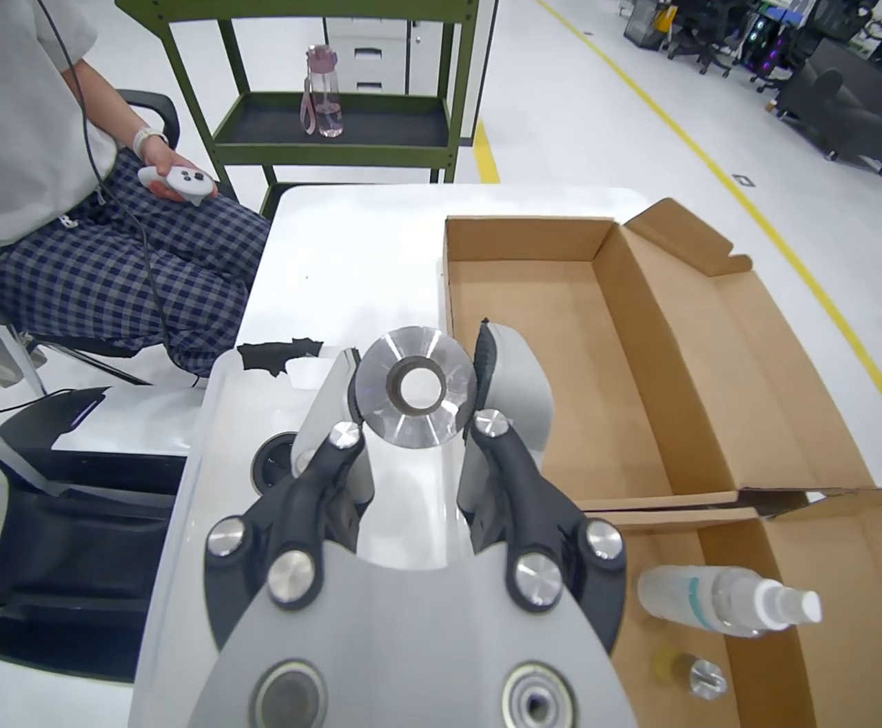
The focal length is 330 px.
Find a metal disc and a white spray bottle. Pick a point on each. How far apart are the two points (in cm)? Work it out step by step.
Metal disc: at (444, 421), depth ≈ 10.4 cm
White spray bottle: at (710, 596), depth ≈ 18.0 cm
Gap across the image ≈ 20.9 cm
Depth gap = 18.0 - 10.4 = 7.6 cm
Straight-line distance = sqrt(gap across the image^2 + depth gap^2) = sqrt(20.9^2 + 7.6^2) = 22.2 cm
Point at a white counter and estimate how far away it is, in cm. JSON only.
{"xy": [344, 227], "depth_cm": 47.8}
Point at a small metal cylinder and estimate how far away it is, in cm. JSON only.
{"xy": [706, 678], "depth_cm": 18.8}
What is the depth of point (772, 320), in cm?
40.1
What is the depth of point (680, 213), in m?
0.374
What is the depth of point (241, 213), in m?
0.594
